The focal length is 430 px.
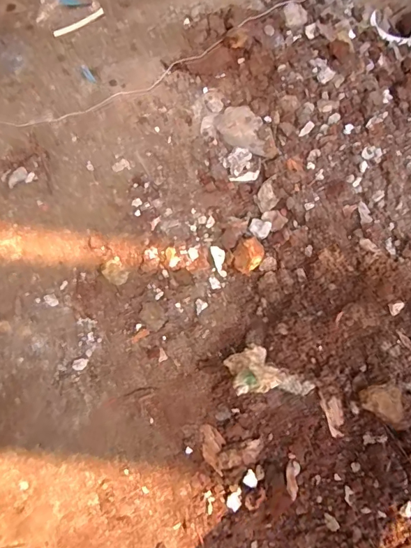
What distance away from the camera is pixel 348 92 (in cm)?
59.2

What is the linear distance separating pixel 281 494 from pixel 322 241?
0.930 ft

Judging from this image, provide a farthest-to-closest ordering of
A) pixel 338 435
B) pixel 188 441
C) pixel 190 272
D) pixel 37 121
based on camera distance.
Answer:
pixel 37 121 > pixel 190 272 > pixel 188 441 > pixel 338 435

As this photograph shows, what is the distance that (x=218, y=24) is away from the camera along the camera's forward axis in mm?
660

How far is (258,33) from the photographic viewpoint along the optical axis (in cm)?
65.0

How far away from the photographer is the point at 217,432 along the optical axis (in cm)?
51.9

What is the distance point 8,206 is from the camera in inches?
25.49

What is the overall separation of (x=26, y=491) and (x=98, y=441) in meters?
0.095

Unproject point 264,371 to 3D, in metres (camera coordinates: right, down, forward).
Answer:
(0.064, 0.102, 0.462)

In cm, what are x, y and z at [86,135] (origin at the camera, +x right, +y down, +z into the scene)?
(-18.3, -21.6, 66.4)

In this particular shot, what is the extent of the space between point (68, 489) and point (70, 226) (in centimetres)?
34.2

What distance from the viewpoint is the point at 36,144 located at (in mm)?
655

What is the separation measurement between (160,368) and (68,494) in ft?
0.579

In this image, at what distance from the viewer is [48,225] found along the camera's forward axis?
0.637m

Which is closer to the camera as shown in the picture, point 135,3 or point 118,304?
point 118,304

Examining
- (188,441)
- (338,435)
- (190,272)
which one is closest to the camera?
(338,435)

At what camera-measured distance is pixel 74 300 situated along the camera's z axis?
595 mm

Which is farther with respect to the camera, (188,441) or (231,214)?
(231,214)

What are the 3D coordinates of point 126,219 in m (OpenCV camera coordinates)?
(-0.110, -0.079, 0.614)

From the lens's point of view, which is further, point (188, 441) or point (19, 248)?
point (19, 248)

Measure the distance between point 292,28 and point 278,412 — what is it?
572 millimetres

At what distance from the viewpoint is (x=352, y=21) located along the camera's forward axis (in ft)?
2.150

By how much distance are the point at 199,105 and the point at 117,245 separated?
24.4 centimetres
